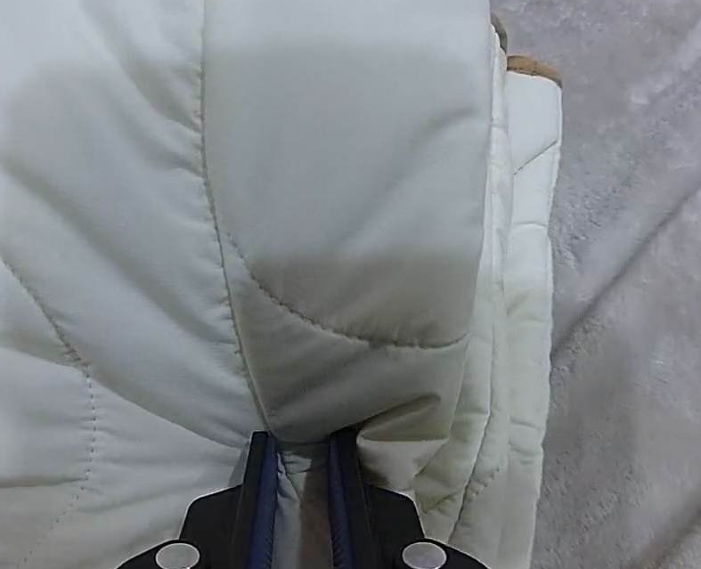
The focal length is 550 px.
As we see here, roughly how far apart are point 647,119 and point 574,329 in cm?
9.1

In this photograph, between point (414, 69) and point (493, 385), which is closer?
point (414, 69)

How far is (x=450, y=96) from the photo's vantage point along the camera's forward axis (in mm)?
95

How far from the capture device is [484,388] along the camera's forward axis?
0.112 m

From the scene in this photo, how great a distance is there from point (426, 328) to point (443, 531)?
46 mm

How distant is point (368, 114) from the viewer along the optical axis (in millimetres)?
93

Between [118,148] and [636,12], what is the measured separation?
228 millimetres

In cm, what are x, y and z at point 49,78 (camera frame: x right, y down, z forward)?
(-5.8, -4.1, 9.1)

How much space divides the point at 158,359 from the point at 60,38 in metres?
0.068

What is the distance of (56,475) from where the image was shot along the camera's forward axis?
10.0cm

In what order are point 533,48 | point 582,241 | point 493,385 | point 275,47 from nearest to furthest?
point 275,47 < point 493,385 < point 582,241 < point 533,48

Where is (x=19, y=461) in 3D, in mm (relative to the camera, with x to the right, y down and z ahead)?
(-69, 37, 96)

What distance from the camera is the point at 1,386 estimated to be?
9.5 centimetres

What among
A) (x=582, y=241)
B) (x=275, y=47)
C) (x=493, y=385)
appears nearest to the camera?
(x=275, y=47)

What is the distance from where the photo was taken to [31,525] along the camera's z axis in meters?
0.095

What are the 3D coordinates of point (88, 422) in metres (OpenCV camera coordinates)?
(-0.054, 0.028, 0.102)

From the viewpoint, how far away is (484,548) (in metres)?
0.110

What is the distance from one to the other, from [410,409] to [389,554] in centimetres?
3.2

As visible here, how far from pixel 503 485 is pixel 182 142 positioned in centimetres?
9.8

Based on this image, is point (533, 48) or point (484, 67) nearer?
point (484, 67)

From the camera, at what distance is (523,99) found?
0.460 feet

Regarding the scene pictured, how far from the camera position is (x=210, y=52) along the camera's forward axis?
9.0cm

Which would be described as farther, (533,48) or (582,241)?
(533,48)
